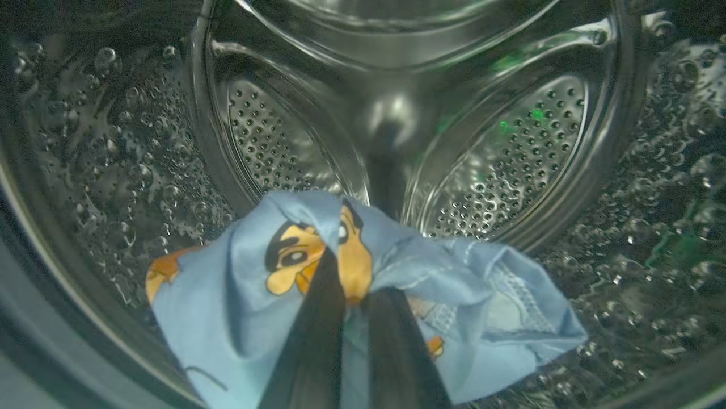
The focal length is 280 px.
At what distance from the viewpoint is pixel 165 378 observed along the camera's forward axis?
0.564ft

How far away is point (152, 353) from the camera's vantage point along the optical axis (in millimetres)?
176

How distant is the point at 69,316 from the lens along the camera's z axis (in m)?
0.149

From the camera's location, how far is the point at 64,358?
0.451ft

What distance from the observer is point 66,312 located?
14.8 cm

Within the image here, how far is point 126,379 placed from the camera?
6.16 inches

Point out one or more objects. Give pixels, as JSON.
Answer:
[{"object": "light-blue garment", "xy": [255, 307]}]
